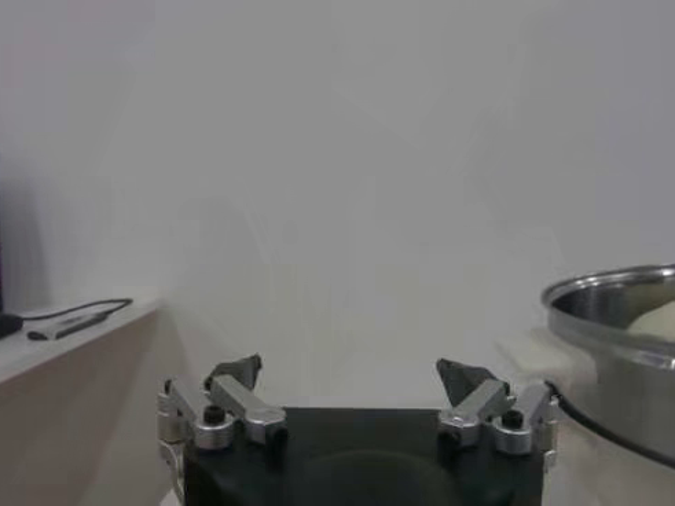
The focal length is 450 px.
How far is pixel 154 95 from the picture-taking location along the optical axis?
68.3 cm

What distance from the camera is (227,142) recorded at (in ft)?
2.221

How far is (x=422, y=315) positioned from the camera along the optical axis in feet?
2.209

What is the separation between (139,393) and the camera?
0.736 m

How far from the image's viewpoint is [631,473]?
275 mm

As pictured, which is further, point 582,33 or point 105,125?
point 105,125

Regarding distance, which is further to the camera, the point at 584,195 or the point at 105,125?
the point at 105,125

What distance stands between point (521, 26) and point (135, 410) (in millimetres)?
827

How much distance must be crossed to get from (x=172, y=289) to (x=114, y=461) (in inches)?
12.56

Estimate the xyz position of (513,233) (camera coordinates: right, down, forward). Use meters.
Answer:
(0.251, -0.028, 0.647)

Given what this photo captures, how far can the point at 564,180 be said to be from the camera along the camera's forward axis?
2.075ft

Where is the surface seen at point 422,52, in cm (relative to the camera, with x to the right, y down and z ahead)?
(11.9, -28.0, 63.4)

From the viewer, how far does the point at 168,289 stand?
2.335ft

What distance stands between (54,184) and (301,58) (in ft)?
1.450

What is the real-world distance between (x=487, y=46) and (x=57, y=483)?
98.4cm

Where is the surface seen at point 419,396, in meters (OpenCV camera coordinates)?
(0.125, 0.218, 0.688)

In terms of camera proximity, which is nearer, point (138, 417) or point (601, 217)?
point (601, 217)

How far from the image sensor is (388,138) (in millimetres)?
651

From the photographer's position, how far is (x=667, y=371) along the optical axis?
0.809ft

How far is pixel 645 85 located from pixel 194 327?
736mm

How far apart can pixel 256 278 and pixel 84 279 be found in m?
0.288
